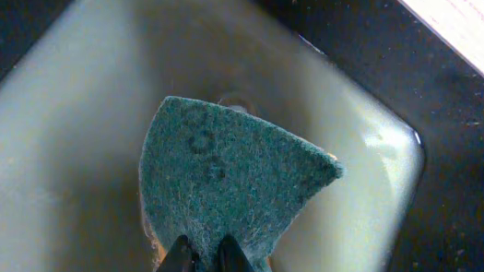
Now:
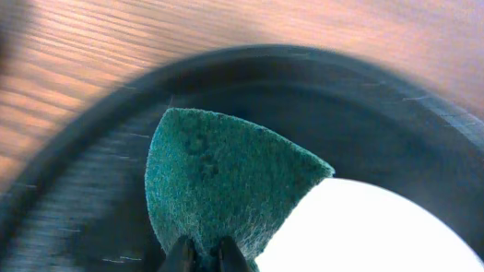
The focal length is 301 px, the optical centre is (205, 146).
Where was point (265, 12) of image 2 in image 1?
out of view
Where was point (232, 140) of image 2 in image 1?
moved
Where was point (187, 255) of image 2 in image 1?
on the gripper
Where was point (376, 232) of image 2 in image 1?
out of view
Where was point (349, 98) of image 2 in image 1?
out of view
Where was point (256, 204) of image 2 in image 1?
moved
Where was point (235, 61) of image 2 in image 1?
out of view
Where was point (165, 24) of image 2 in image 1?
out of view
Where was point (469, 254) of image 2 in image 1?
out of view
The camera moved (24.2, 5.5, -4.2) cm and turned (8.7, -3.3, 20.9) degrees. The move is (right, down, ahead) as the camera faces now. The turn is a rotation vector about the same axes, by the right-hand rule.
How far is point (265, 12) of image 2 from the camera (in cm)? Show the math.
In image 1: out of view, so can't triangulate
Depth ≈ 22.9 cm
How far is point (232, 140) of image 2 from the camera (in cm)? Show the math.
In image 1: it moved, so can't triangulate
Depth ≈ 10.4 cm
